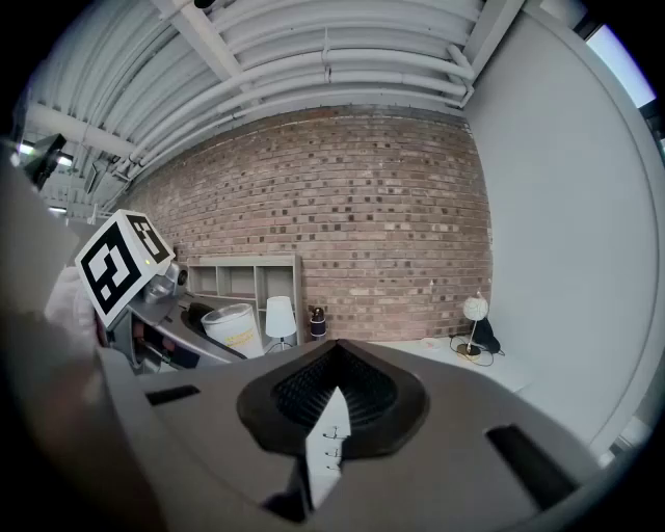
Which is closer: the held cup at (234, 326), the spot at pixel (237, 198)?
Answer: the held cup at (234, 326)
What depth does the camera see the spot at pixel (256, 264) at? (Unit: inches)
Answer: 34.6 inches
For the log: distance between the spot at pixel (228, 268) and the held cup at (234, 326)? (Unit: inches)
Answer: 43.7 inches
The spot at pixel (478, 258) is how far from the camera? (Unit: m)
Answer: 0.874 meters
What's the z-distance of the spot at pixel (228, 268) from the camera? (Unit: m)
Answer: 0.999 meters
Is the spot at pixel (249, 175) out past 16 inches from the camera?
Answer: yes
